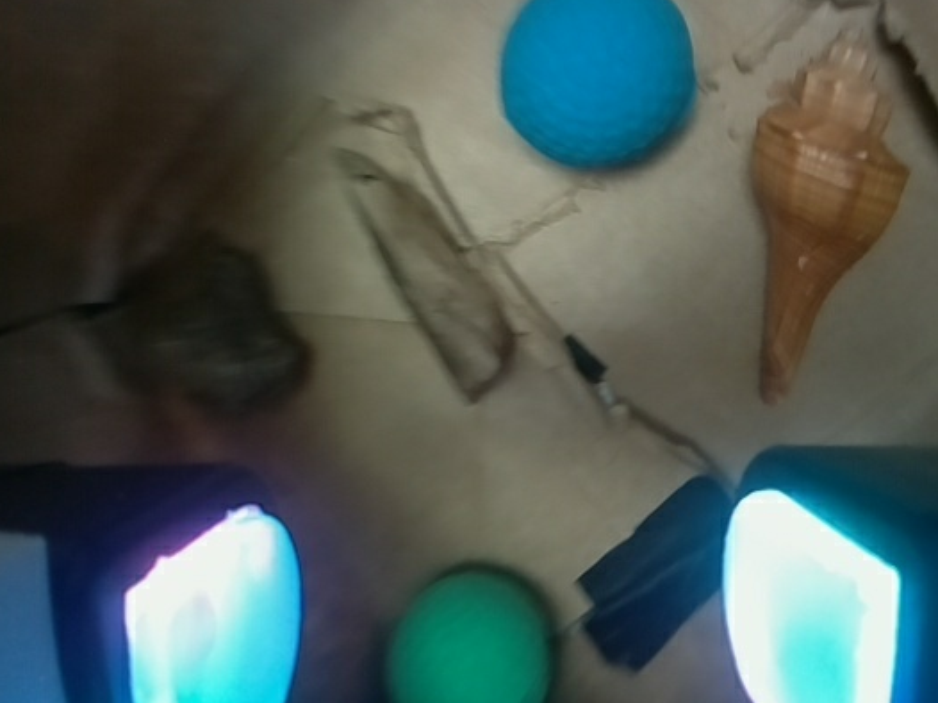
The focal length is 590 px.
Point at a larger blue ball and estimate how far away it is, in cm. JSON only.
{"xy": [598, 68], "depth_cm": 11.2}
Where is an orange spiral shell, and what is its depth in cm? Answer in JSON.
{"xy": [817, 198], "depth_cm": 11.7}
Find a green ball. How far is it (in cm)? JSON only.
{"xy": [469, 648], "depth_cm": 13.1}
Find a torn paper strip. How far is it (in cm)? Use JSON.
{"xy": [425, 270], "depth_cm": 13.0}
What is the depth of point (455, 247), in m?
0.14
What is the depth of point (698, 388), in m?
0.14
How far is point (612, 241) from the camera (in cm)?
14.3
